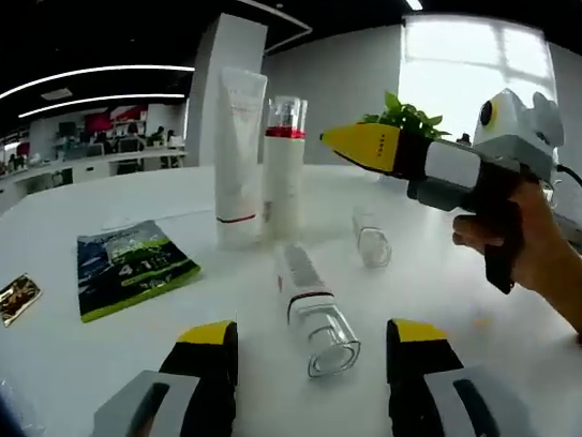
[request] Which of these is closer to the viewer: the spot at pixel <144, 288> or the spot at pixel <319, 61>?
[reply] the spot at pixel <144, 288>
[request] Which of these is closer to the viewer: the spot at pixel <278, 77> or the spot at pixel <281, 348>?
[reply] the spot at pixel <281, 348>
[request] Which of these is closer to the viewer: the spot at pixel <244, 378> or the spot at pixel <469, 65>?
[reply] the spot at pixel <244, 378>
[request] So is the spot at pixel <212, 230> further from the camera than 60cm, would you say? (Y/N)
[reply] N
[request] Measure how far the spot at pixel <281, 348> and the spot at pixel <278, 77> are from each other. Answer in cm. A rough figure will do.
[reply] 340cm
